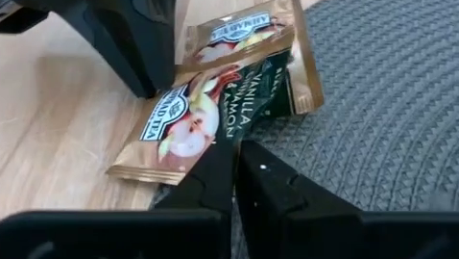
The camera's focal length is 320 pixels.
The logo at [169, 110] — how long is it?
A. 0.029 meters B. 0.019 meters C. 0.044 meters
A. 0.029 meters

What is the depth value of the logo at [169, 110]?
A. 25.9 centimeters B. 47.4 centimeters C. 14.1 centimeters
C. 14.1 centimeters

